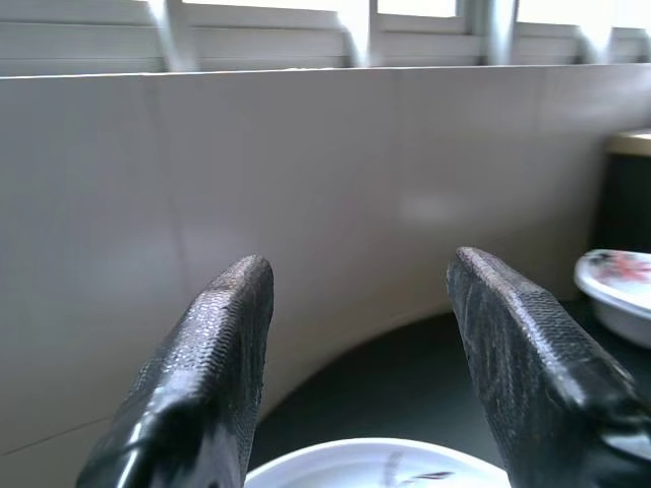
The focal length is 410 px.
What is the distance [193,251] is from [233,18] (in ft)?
0.615

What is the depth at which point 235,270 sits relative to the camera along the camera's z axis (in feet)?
0.282

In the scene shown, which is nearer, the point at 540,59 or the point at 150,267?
the point at 150,267

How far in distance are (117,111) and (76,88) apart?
22 mm

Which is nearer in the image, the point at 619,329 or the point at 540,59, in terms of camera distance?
the point at 619,329

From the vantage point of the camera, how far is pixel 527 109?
412 millimetres

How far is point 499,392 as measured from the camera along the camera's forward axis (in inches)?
2.91

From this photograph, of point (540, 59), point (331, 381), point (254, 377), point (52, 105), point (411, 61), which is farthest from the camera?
point (540, 59)

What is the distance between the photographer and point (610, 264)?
1.292 ft

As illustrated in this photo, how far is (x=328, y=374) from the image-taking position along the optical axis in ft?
1.091

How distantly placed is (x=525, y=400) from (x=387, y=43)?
0.395 metres

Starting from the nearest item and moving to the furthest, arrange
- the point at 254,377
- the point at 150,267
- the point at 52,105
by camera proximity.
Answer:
1. the point at 254,377
2. the point at 52,105
3. the point at 150,267

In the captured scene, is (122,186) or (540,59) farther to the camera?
(540,59)

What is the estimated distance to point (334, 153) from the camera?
0.313 meters

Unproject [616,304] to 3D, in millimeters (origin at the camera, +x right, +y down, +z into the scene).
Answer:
(246, 55, 347)

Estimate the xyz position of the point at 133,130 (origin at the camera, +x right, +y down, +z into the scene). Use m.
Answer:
(-0.113, -0.064, 0.241)

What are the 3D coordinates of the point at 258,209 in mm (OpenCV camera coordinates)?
(-48, -21, 294)

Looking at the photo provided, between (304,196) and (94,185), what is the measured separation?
13.9cm

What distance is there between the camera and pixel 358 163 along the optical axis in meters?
0.327

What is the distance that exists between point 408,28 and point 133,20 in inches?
9.93

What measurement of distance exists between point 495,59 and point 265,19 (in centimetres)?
26.6

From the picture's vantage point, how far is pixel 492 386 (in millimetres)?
77

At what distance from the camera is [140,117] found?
0.790 ft
